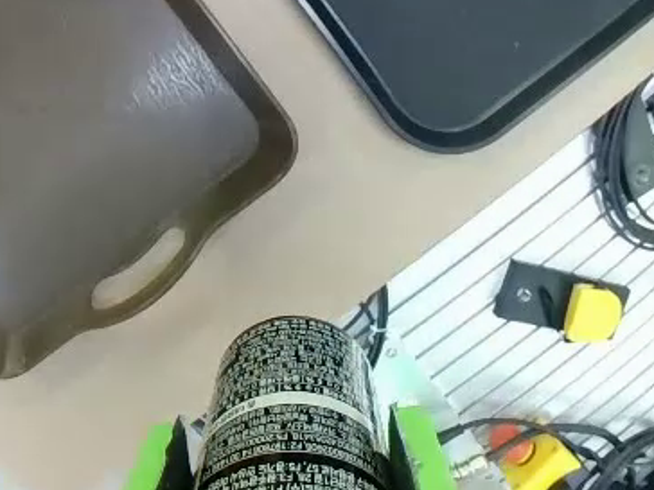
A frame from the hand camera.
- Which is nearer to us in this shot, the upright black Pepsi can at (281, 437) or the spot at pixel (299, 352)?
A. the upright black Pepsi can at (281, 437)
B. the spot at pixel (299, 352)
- A
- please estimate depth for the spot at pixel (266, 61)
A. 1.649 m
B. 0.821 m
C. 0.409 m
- C
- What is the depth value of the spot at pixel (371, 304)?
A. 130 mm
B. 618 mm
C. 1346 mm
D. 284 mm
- B
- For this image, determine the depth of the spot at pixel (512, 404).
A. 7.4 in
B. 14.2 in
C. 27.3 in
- C
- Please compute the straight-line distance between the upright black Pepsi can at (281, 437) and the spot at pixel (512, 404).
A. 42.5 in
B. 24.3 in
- B
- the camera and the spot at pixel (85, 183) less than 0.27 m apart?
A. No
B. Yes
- A
